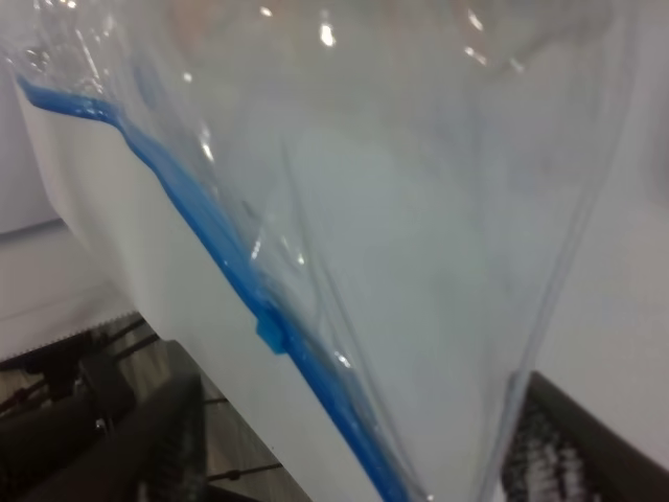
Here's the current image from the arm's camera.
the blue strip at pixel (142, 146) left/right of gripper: left
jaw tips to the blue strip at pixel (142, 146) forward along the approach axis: 30.7cm
